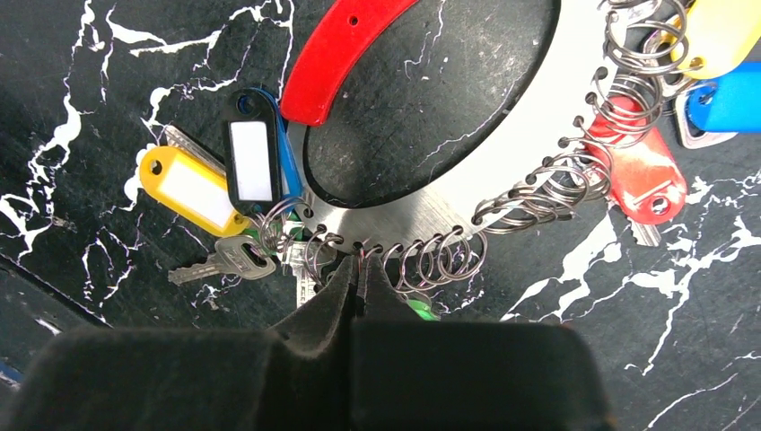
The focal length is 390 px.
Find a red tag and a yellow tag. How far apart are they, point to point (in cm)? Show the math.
Red tag: pixel (648, 192), depth ~ 13.8 cm
Yellow tag: pixel (180, 181), depth ~ 15.2 cm
Difference in the image plane ~ 17.4 cm
Depth difference = 15.2 - 13.8 = 1.4 cm
Distance = sqrt(difference in the image plane**2 + depth difference**2) = sqrt(17.4**2 + 1.4**2) = 17.5 cm
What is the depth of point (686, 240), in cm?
14.9
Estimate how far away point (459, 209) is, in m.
0.149
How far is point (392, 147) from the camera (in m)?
0.148
